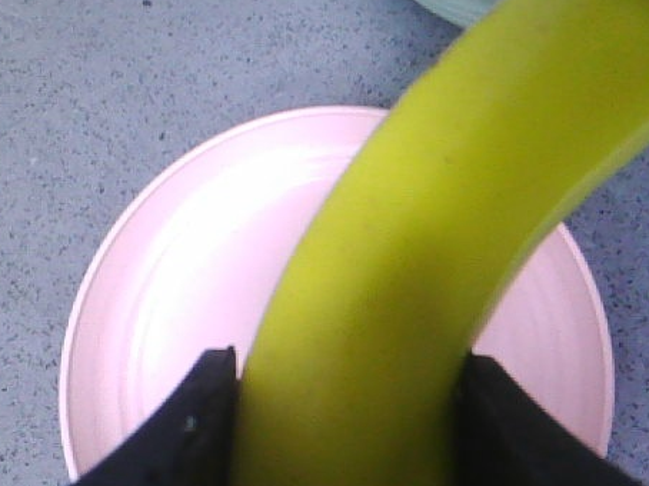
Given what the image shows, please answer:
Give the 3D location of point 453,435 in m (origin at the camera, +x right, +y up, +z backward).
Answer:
(0.019, -0.029, -0.104)

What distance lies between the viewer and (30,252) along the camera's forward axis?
0.314 m

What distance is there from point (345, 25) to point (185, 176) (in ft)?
0.332

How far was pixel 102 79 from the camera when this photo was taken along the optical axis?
1.086 ft

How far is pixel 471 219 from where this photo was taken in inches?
3.88

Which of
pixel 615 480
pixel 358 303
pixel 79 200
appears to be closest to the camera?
pixel 615 480

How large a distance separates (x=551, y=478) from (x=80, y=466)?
231 millimetres

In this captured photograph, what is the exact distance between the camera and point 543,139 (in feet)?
0.335

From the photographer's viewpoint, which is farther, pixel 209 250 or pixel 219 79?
pixel 219 79

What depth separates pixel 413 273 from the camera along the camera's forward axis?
0.097m

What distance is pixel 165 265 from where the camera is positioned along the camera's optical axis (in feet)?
0.939

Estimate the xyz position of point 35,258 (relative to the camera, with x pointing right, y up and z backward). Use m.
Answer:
(-0.126, -0.007, -0.313)

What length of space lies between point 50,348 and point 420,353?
0.242 m

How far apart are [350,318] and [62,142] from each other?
26.7 cm

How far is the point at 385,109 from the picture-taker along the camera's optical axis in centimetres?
27.0

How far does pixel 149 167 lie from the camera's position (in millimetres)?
314

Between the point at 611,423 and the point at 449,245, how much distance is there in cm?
18.5

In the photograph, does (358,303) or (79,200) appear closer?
(358,303)

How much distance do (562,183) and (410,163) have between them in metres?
0.024

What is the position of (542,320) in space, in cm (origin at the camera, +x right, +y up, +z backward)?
(7.9, -2.8, -25.4)

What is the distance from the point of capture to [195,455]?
0.268 feet

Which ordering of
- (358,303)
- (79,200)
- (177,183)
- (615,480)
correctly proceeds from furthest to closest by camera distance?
1. (79,200)
2. (177,183)
3. (358,303)
4. (615,480)

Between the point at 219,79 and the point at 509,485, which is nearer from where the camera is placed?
the point at 509,485
